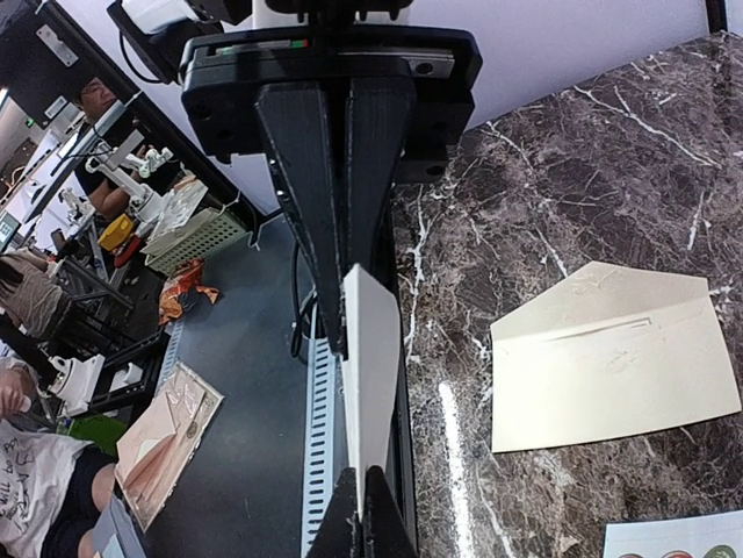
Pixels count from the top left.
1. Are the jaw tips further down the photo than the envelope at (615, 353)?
yes
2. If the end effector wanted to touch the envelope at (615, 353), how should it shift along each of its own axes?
right: 21.9cm, down: 9.6cm, forward: 17.4cm
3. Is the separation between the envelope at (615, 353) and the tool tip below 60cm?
yes
